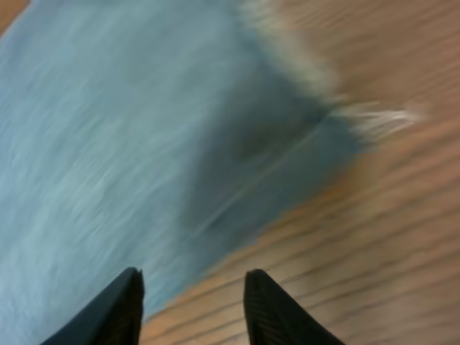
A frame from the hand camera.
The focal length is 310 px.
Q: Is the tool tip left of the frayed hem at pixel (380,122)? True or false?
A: true
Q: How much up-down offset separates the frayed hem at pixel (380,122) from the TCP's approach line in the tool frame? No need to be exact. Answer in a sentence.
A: In the eye-in-hand camera, the up/down gap between the gripper's aim and the frayed hem at pixel (380,122) is 0.03 meters up.
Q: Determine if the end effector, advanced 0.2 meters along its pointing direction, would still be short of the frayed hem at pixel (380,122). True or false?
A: false
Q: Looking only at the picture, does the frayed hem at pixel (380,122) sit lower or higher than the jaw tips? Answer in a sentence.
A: In the picture, the frayed hem at pixel (380,122) appears higher than the jaw tips.
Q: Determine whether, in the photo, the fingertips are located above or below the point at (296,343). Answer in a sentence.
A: In the photo, the fingertips are above the point at (296,343).
